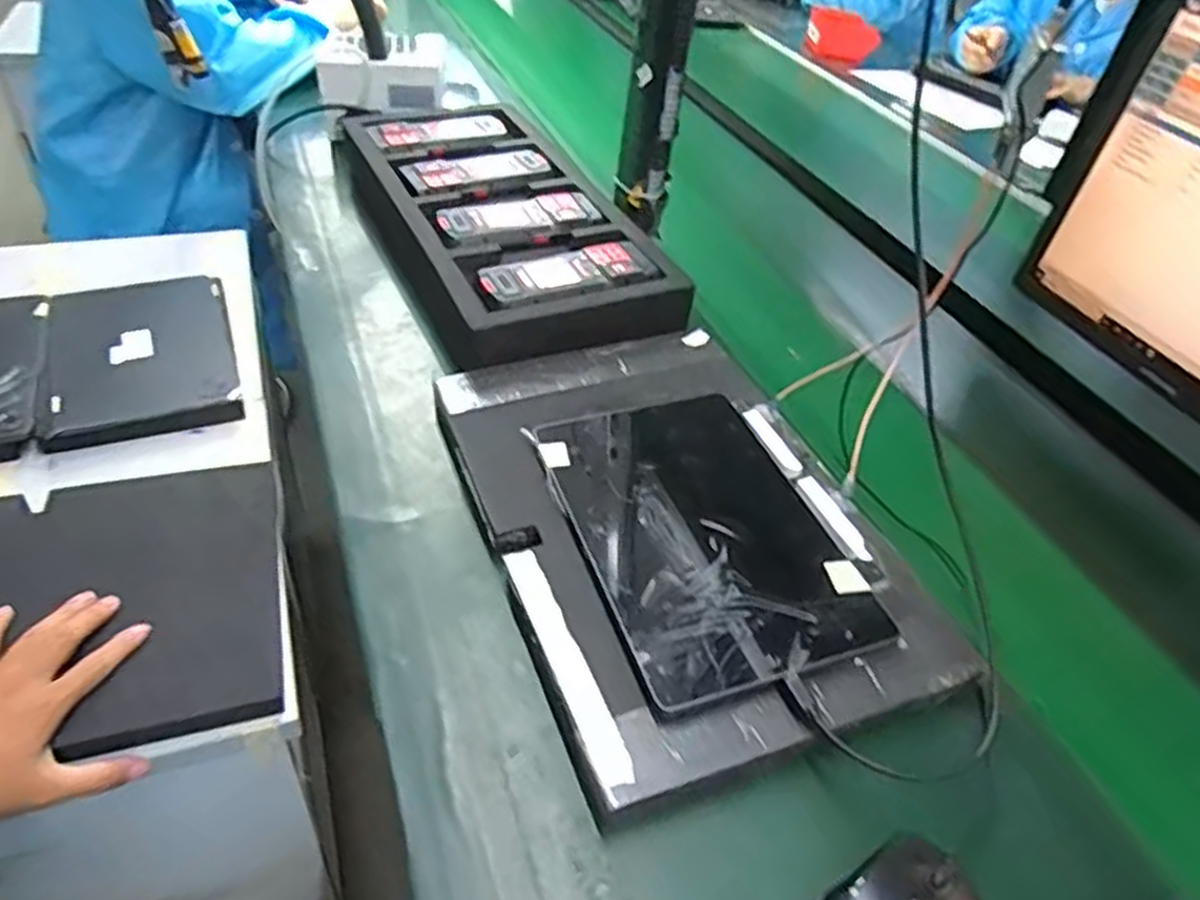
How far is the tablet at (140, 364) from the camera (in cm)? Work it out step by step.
Endpoints: (43, 375), (234, 348)
True span ~ 20.6 cm
Apparent span = sqrt((234 - 43)**2 + (375 - 348)**2) = 193 px
Focal length ~ 800 px
Depth = focal length * true span / apparent span = 800 * 20.6 / 193 = 85.4 cm
